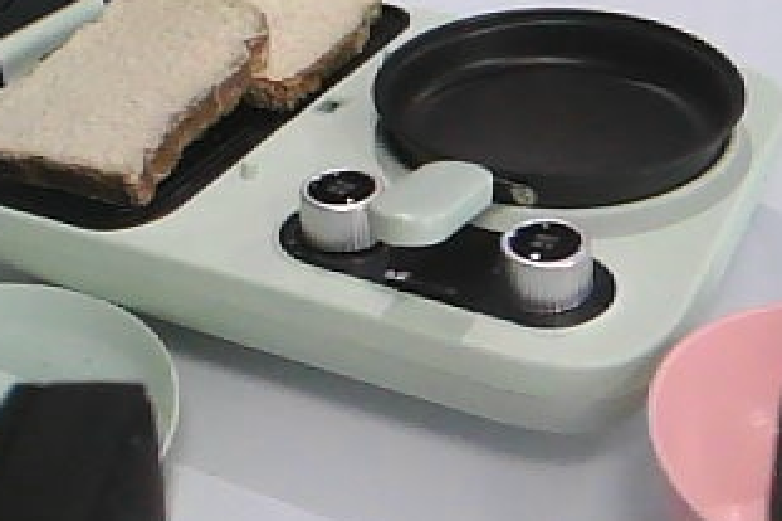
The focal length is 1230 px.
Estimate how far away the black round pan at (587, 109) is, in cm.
52.7
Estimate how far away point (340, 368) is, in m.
0.46
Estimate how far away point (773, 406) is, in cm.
42.8
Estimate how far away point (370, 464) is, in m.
0.45
